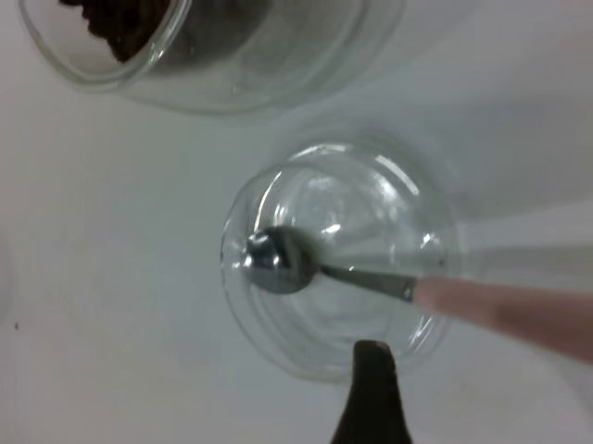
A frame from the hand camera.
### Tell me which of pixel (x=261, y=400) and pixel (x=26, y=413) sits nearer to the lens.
pixel (x=261, y=400)

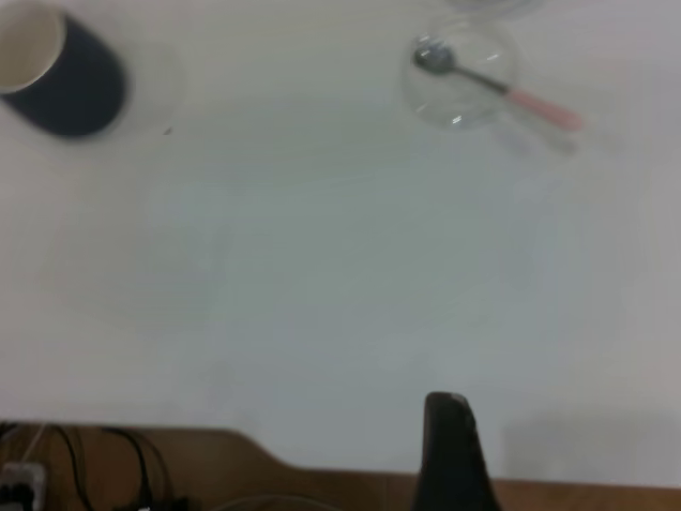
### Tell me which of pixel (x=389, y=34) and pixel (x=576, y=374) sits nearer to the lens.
pixel (x=576, y=374)

